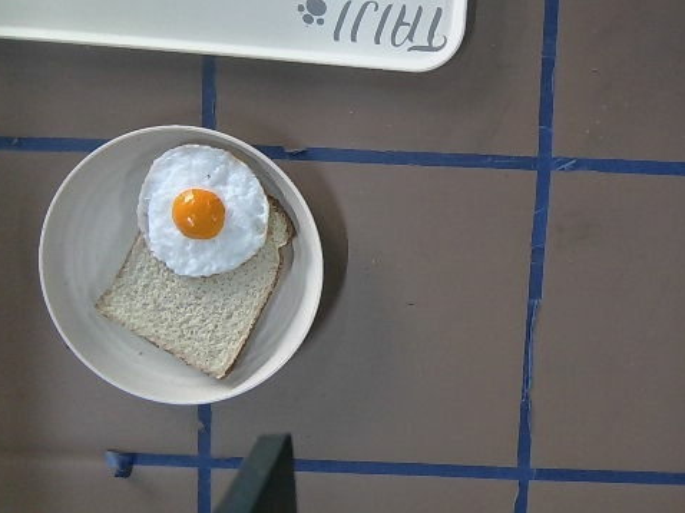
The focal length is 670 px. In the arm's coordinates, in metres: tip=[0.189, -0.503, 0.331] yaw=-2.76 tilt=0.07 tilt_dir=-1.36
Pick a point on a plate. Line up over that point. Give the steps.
Plate: at (75, 293)
Spot straight below the gripper: (456, 263)
Gap right in the picture ~ -0.274 m
Gap up in the picture ~ -0.013 m
Picture right, in the arm's axes = (cos(yaw), sin(yaw)) = (cos(-2.76), sin(-2.76)) = (-0.928, -0.372)
Picture up, in the arm's axes = (-sin(yaw), cos(yaw)) = (0.372, -0.928)
Move = gap right * picture right + gap up * picture up = -0.274 * (-0.928, -0.372) + (-0.013) * (0.372, -0.928) = (0.249, 0.114) m
Goal = tip + move = (0.189, -0.503) + (0.249, 0.114) = (0.438, -0.389) m
Length of the move = sqrt(0.249**2 + 0.114**2) = 0.274 m
Lined up before moving (within 0.02 m)? 0.274 >= 0.02, so no
